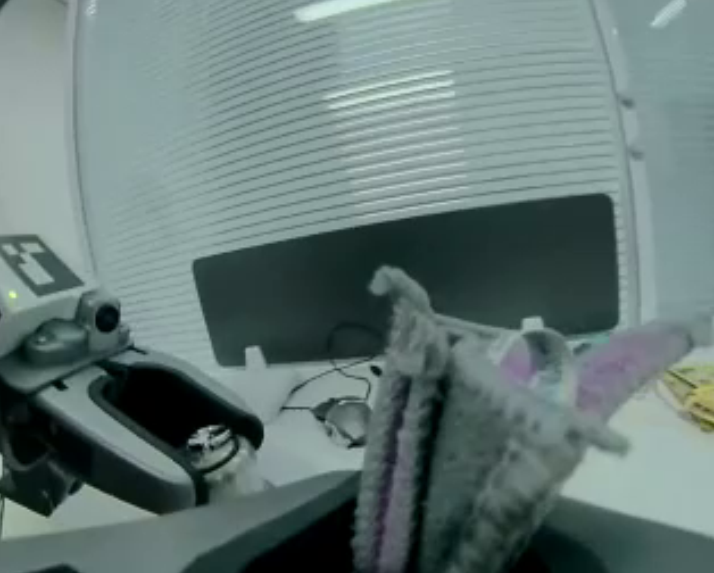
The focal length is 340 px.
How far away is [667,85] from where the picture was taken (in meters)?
0.443

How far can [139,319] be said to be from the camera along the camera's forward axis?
0.824 meters

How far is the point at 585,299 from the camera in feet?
1.708

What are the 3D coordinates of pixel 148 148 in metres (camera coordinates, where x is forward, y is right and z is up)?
(0.742, -0.498, 0.327)

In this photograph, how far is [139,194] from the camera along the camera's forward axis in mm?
766

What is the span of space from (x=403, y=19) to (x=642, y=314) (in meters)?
0.723

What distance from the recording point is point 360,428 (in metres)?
0.383

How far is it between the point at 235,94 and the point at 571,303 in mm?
781

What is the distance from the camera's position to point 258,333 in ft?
2.280

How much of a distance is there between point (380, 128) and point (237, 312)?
0.459 metres

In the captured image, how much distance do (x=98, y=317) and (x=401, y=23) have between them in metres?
0.682

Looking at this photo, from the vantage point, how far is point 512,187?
0.564 m

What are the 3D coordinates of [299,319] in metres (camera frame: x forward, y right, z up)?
(0.665, -0.113, -0.063)

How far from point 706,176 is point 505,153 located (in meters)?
0.408

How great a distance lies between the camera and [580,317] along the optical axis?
0.528 m

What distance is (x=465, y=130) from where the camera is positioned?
57.0 cm

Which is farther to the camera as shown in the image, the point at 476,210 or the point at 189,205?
the point at 189,205

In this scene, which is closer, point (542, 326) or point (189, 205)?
point (542, 326)

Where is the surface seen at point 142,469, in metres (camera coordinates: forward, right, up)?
(0.128, -0.095, -0.078)

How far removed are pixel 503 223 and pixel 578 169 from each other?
18.4cm
